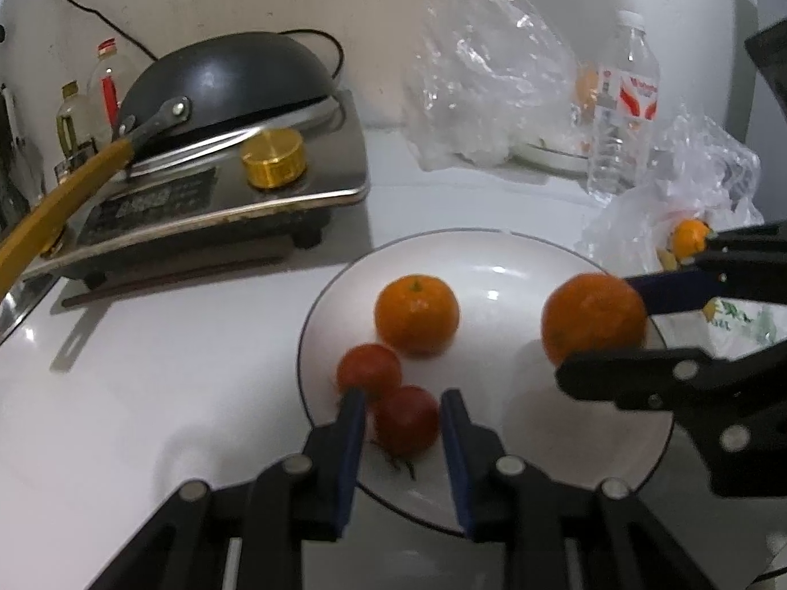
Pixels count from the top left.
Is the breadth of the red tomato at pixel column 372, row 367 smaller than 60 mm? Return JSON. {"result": true}
